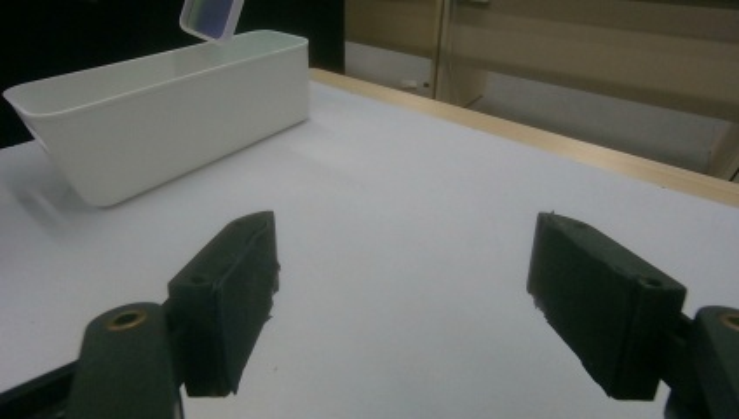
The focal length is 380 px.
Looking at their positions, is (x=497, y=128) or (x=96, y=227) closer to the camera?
(x=96, y=227)

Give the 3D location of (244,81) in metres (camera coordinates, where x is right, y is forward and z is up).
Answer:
(-0.126, 0.383, 0.129)

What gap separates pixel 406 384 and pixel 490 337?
2.41 inches

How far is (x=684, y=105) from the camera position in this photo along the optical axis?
4.246ft

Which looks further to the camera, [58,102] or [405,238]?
[58,102]

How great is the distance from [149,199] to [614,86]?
5.191ft

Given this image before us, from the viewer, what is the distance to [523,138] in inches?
18.88

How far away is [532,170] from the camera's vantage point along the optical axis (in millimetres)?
380

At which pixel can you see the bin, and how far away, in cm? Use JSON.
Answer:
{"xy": [175, 123], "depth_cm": 34.7}

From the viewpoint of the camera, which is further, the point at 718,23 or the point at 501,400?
the point at 718,23

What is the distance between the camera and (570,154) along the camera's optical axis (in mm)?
443

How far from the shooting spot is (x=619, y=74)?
4.447ft

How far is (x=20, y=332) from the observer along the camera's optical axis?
9.48 inches

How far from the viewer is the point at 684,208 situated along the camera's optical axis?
32.9cm

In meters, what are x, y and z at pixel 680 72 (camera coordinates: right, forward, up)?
(1.034, 1.247, 0.453)

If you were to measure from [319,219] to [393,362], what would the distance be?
143 millimetres

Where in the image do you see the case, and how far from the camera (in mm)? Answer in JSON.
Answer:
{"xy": [211, 18], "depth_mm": 377}

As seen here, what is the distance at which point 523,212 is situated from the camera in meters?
0.33
